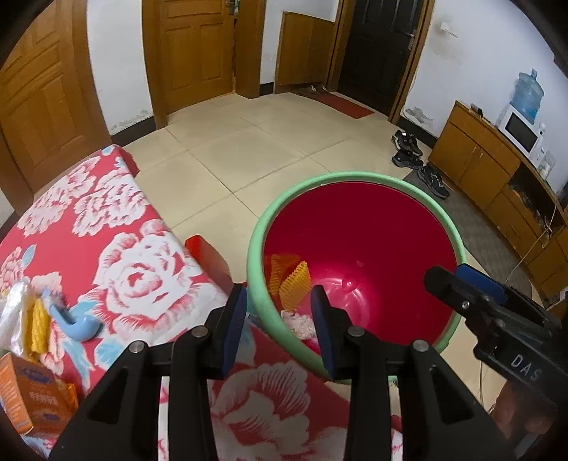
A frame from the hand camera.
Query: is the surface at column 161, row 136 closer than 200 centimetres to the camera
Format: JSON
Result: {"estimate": true}
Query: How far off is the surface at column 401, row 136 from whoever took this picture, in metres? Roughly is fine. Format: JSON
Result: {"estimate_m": 1.35}
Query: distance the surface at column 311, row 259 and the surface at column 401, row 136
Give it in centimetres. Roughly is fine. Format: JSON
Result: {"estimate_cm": 150}
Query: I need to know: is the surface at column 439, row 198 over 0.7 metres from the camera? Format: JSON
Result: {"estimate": true}
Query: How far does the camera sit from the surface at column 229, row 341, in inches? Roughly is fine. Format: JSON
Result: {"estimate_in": 3}
